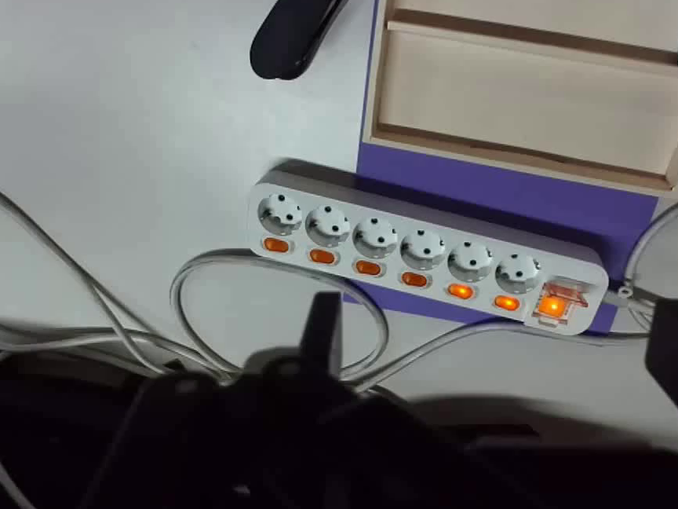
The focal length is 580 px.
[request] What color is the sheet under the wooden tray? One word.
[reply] Purple
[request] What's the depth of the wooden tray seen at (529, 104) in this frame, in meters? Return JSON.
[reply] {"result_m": 0.446}
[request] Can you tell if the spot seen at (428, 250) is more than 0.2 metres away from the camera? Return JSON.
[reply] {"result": true}
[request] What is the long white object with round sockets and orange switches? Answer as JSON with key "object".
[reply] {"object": "power strip"}
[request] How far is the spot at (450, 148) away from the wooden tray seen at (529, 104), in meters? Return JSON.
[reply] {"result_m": 0.071}
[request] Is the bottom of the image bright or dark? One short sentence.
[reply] The bottom of the image is mostly very dark.
